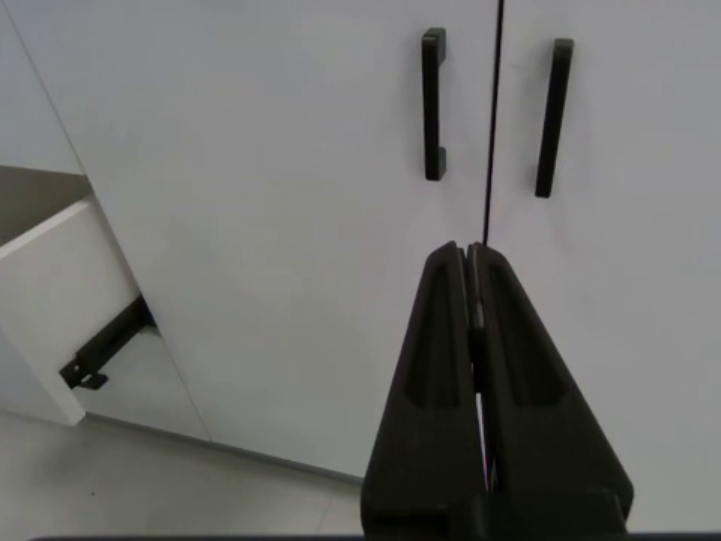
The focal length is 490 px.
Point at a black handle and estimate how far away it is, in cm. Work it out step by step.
Pixel: (562, 44)
Opposite edges: (542, 198), (564, 40)
Span in the image = sqrt((564 - 542)**2 + (198 - 40)**2) = 160 px
Physical span ~ 10.1 cm
Depth = focal length * physical span / span in the image = 490 * 10.1 / 160 = 30.9 cm
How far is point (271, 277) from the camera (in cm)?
48.9
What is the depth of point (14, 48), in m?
0.41
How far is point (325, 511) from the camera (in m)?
0.72
